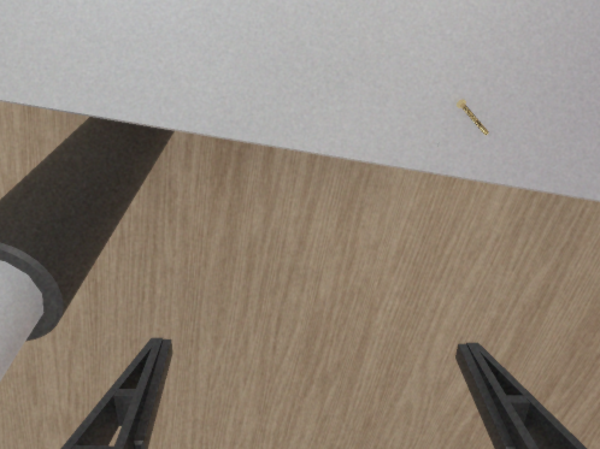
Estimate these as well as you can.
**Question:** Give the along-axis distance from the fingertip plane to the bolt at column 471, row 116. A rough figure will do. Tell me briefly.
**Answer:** Around 19 centimeters to go.

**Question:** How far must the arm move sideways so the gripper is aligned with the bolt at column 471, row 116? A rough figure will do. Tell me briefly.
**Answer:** Roughly 10 centimeters to the right.

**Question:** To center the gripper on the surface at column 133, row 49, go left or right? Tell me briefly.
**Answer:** I'm going with left.

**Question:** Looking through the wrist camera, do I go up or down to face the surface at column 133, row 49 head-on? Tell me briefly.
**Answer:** Shift up, then it points at the surface at column 133, row 49.

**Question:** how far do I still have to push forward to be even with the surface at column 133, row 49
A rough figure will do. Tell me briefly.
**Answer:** It's 20 centimeters.

